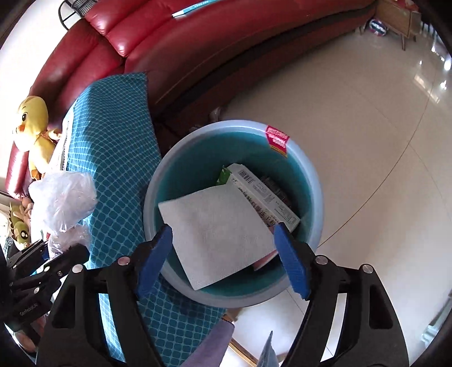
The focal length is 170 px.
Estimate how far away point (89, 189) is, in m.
0.101
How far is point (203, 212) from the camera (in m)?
0.242
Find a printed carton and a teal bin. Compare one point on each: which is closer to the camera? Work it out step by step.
Printed carton: pixel (265, 194), depth ~ 28.0 cm
Teal bin: pixel (310, 180), depth ~ 16.4 cm
Compare the depths: 16.4 < 28.0
Closer to the camera: teal bin
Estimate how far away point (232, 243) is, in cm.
22.4
